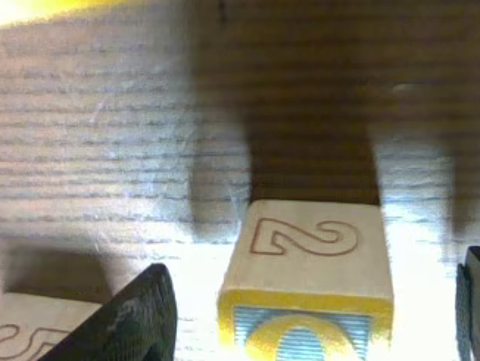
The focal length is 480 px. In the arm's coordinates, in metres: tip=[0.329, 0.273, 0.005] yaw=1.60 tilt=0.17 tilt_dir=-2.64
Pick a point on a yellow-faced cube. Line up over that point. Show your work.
Yellow-faced cube: at (305, 295)
Where the gripper would land: (305, 299)
Gap right in the image ≈ 0.001 m
Gap up in the image ≈ 0.011 m
Image right, in the arm's axes = (cos(yaw), sin(yaw)) = (cos(1.60), sin(1.60)) = (-0.029, 1.000)
Image up, in the arm's axes = (-sin(yaw), cos(yaw)) = (-1.000, -0.029)
Move = gap right × image right + gap up × image up = 0.001 × (-0.029, 1.000) + 0.011 × (-1.000, -0.029) = (-0.011, 0.001) m
Target = tip + move = (0.329, 0.273) + (-0.011, 0.001) = (0.318, 0.274) m
Distance to move = √((-0.011)² + 0.001²) = 0.011 m
Already lined up (within 0.02 m)? 0.011 < 0.02, so yes
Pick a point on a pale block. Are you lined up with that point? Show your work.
Pale block: at (27, 323)
Where the gripper would land: (305, 299)
Gap right in the image ≈ -0.065 m
Gap up in the image ≈ -0.015 m
Image right, in the arm's axes = (cos(yaw), sin(yaw)) = (cos(1.60), sin(1.60)) = (-0.029, 1.000)
Image up, in the arm's axes = (-sin(yaw), cos(yaw)) = (-1.000, -0.029)
Move = gap right × image right + gap up × image up = -0.065 × (-0.029, 1.000) + (-0.015) × (-1.000, -0.029) = (0.017, -0.065) m
Target = tip + move = (0.329, 0.273) + (0.017, -0.065) = (0.346, 0.208) m
Distance to move = √(0.017² + (-0.065)²) = 0.067 m
Lined up (within 0.02 m)? 0.067 ≥ 0.02, so no
